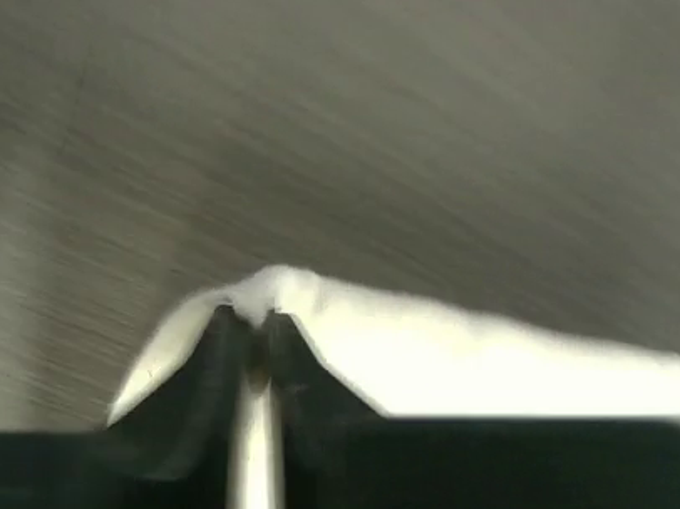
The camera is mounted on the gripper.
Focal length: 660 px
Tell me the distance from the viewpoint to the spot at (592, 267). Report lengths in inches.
~20in
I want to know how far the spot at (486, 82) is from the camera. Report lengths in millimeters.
~430mm
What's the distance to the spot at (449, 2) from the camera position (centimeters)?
~41cm
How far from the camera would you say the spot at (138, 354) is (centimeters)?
~36cm
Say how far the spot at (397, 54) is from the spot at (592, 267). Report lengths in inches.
~9in
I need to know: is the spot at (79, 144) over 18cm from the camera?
yes
